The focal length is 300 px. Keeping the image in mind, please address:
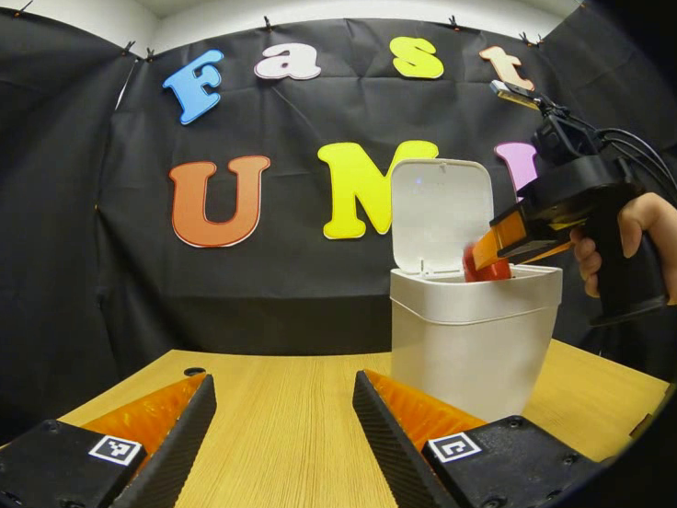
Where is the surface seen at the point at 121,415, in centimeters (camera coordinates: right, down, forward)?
(-8.1, 7.3, 7.5)

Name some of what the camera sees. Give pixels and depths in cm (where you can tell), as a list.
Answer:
- wooden table (292,470): 27.7 cm
- white desktop bin (471,347): 27.3 cm
- can (486,268)

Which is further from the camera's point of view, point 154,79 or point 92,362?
point 154,79

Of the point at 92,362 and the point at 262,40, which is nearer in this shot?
the point at 92,362

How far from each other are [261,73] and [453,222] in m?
0.798

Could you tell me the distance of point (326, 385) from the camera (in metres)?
0.555

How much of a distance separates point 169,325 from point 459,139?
106.7 cm

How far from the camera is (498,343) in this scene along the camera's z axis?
0.897 ft

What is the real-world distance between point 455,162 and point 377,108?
0.498 metres

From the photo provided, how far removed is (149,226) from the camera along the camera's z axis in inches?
27.29

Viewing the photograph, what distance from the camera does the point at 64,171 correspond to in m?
0.531

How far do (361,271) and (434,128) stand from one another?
1.803ft

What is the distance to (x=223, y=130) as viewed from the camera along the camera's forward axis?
2.450 feet

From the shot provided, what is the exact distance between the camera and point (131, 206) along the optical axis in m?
0.682

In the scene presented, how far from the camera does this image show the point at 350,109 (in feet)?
2.526

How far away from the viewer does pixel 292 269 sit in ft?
2.418

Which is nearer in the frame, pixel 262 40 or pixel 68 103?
pixel 68 103

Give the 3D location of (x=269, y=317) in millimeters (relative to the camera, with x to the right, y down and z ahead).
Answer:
(-176, 188, 726)
